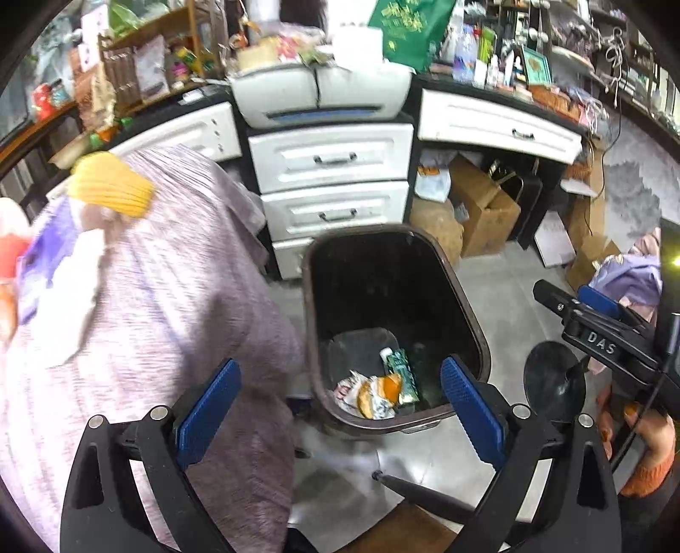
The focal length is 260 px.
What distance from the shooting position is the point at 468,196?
0.920m

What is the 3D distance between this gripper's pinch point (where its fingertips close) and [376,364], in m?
0.461

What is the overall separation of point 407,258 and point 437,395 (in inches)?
9.57

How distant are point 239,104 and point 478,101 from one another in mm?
626

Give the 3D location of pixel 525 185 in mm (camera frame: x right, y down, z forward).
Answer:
(804, -435, 866)

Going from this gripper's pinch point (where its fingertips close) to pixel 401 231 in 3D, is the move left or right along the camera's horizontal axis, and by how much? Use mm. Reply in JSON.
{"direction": "right", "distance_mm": 98}

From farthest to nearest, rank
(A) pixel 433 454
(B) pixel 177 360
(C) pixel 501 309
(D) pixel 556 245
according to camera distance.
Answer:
(D) pixel 556 245 > (C) pixel 501 309 > (A) pixel 433 454 > (B) pixel 177 360

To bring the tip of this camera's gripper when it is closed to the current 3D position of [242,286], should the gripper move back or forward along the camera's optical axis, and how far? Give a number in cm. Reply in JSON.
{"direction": "forward", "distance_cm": 5.0}

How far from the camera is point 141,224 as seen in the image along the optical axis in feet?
0.578

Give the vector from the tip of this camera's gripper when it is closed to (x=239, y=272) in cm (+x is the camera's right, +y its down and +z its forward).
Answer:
(-7.4, -4.5, 5.3)

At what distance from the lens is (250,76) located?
0.399 m

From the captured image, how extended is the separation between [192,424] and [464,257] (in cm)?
119.9

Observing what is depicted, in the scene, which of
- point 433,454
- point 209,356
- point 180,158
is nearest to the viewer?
point 209,356

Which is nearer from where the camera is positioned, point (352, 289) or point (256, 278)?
point (256, 278)

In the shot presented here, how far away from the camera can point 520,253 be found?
3.658 ft

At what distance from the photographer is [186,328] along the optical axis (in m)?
0.116

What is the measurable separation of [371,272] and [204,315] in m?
0.371

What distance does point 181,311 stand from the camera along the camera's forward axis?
0.121m

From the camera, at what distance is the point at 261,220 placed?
71.6 cm

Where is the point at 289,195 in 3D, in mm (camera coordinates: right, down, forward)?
(-143, -249, 687)

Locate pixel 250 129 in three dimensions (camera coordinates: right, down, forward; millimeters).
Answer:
(-222, -385, 536)

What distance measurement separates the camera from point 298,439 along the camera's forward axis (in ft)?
2.190

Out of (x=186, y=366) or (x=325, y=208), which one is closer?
(x=186, y=366)

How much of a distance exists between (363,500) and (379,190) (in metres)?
0.894

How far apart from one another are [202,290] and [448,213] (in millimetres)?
971

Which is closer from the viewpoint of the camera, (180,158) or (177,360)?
(177,360)

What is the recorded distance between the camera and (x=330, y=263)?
42.8cm
